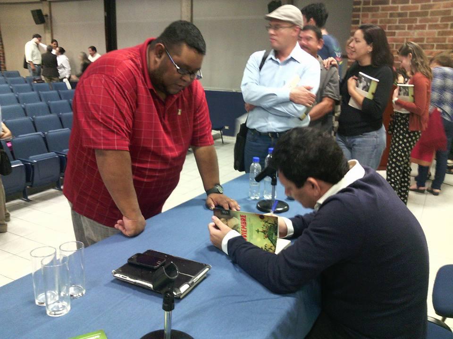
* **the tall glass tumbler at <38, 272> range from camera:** 1.49 m.
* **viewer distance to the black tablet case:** 1.59 m.
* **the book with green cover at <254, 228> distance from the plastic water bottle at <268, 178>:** 0.60 m.
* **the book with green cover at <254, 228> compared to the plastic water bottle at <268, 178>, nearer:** The book with green cover.
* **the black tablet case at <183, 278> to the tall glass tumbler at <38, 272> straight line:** 0.39 m.
